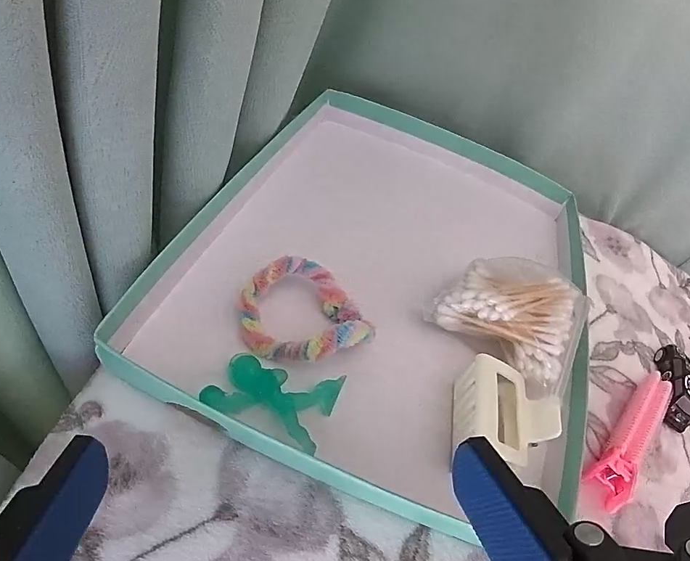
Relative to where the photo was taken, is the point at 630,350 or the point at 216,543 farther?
the point at 630,350

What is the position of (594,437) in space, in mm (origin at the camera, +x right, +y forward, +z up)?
(155, 229, -89)

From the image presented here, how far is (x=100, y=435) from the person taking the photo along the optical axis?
0.171 meters

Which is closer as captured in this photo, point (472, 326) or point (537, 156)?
point (472, 326)

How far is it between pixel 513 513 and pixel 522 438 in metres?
0.129

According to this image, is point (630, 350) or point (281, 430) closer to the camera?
point (281, 430)

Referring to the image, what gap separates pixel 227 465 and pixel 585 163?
37.3 cm

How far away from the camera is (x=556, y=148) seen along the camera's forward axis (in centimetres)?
35.4

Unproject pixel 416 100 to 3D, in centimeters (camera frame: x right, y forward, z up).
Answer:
(6.6, 36.7, 15.7)

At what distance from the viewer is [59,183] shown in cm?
14.2

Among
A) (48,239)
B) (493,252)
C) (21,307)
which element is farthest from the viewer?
(493,252)

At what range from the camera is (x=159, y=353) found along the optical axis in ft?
0.670

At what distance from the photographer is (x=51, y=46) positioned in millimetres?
117

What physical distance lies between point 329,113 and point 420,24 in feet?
0.376

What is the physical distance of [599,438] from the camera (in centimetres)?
23.0

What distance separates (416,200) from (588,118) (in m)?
0.176

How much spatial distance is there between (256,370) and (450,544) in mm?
123

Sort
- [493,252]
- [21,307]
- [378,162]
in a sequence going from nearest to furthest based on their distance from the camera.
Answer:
[21,307] → [493,252] → [378,162]

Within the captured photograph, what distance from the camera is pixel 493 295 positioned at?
22.8cm

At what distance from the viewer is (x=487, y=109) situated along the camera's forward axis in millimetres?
351

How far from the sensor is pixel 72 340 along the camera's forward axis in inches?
7.45

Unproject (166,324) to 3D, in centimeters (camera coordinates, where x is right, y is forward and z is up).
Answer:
(-9.1, 21.5, -2.2)

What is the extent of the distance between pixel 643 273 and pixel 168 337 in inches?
15.86
